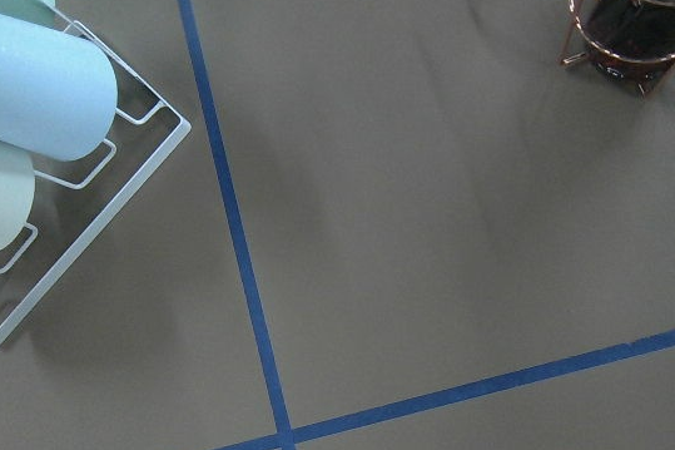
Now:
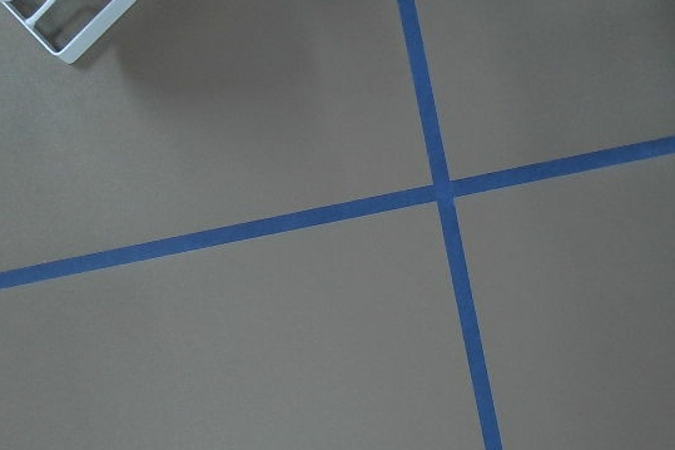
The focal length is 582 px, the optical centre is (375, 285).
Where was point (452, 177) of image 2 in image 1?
[293, 426]
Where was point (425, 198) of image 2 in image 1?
[271, 445]
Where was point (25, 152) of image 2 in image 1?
out of view
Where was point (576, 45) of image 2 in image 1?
[389, 307]
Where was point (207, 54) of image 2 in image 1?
[96, 333]
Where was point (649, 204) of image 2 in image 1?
[463, 443]
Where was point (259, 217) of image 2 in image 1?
out of view
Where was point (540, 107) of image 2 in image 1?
[362, 361]
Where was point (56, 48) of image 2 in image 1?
out of view
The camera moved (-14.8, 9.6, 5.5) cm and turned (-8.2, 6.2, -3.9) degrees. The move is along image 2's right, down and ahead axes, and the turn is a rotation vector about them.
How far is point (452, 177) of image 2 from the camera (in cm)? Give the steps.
In image 1: (293, 426)
Lens distortion: small
Without the rotation = (293, 426) rotated by (8.2, -6.2, 3.9) degrees = (224, 334)
Shift in x = 224 - 452 = -228 px
Pixels from centre = 224 - 375 = -151 px
Depth = (focal length × move right - pixels from centre × move ahead) / shift = (582 × (-14.8) - (-151) × 5.5) / (-228) = (-8613.6 - (-830.5)) / (-228) = -7783.1 / (-228) = 34.1 cm
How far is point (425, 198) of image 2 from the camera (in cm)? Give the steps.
In image 1: (271, 445)
Lens distortion: small
Without the rotation = (271, 445) rotated by (8.2, -6.2, 3.9) degrees = (200, 352)
Shift in x = 200 - 425 = -225 px
Pixels from centre = 200 - 375 = -175 px
Depth = (focal length × move right - pixels from centre × move ahead) / shift = (582 × (-14.8) - (-175) × 5.5) / (-225) = (-8613.6 - (-962.5)) / (-225) = -7651.1 / (-225) = 34.0 cm
